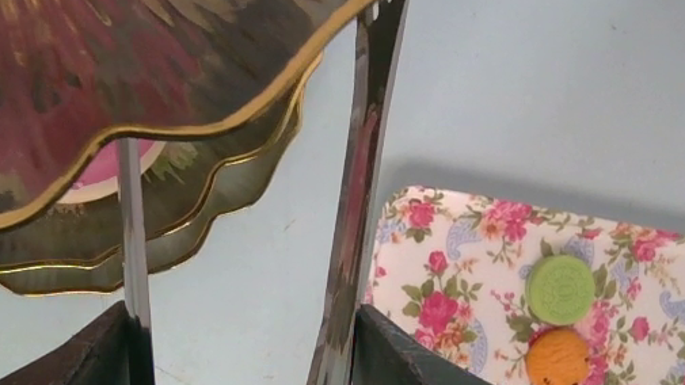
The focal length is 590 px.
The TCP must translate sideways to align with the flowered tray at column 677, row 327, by 28.8 cm right.
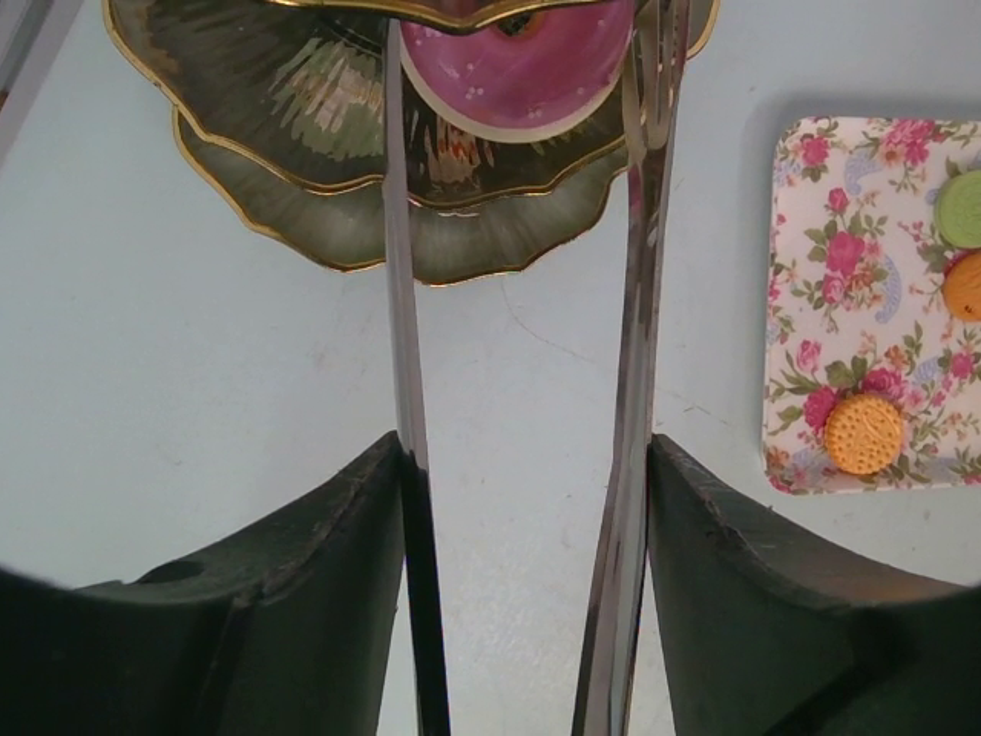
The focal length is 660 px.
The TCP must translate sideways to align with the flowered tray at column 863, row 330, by 19.5 cm right.
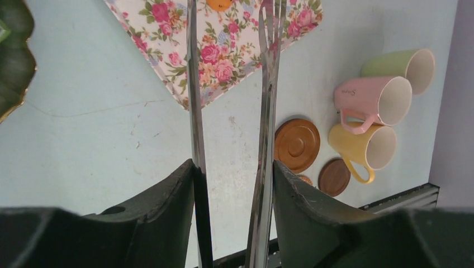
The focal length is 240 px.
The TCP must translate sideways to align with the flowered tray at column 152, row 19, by 11.4 cm left.
